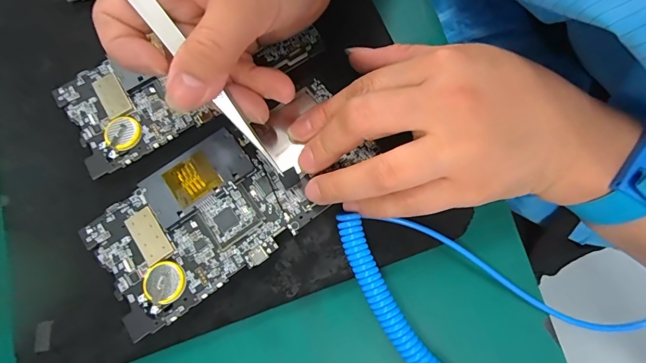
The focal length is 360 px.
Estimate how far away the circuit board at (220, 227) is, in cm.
19.2
